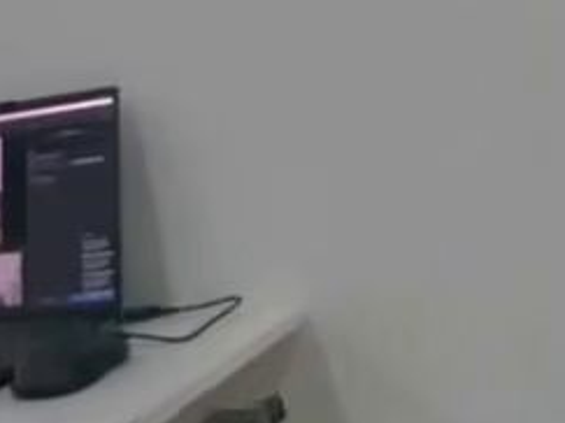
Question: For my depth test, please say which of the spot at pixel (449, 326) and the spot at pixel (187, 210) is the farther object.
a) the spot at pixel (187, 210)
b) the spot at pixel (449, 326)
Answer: a

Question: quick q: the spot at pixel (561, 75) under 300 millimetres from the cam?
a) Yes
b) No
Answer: b

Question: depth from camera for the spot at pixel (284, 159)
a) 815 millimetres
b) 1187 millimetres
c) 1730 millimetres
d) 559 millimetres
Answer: a

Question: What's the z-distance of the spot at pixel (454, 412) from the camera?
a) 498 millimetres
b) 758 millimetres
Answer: b

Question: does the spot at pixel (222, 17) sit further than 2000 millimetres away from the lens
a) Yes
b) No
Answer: b

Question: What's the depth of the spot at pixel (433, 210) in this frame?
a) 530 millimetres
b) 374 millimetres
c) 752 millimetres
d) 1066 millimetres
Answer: c

